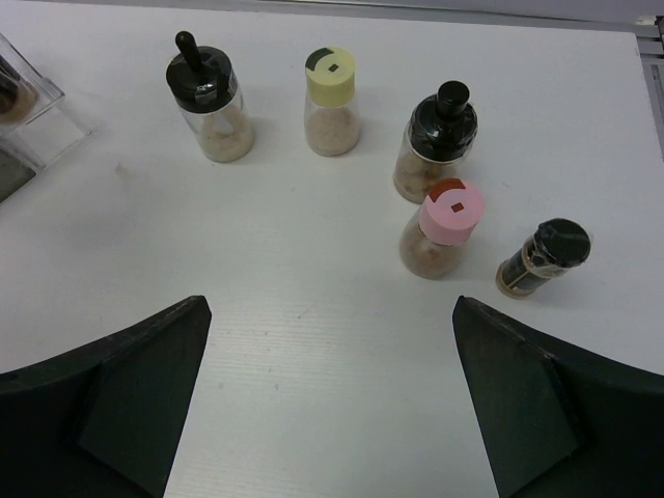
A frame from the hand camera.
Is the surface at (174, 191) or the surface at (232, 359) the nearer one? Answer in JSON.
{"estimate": "surface at (232, 359)"}

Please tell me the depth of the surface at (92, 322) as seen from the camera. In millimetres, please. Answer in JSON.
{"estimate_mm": 402}

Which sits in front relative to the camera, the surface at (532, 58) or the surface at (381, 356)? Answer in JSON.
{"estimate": "surface at (381, 356)"}

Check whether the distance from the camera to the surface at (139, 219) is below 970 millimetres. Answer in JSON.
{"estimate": true}

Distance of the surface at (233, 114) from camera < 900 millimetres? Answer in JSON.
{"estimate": true}

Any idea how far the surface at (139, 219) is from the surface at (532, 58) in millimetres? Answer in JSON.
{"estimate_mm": 508}

